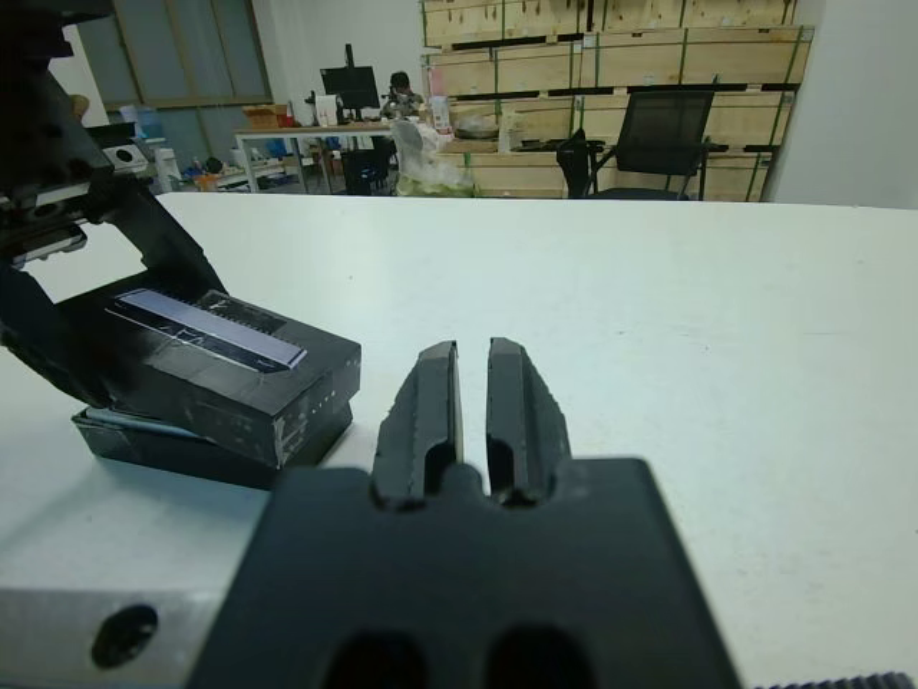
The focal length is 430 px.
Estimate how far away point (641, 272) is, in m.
0.357
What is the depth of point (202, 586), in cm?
13.5
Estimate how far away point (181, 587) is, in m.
0.135
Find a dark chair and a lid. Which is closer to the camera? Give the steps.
Dark chair: pixel (651, 137), depth ≈ 200.4 cm
Lid: pixel (228, 358), depth ≈ 16.0 cm
Compare the depths: 16.0 < 200.4
Closer: lid
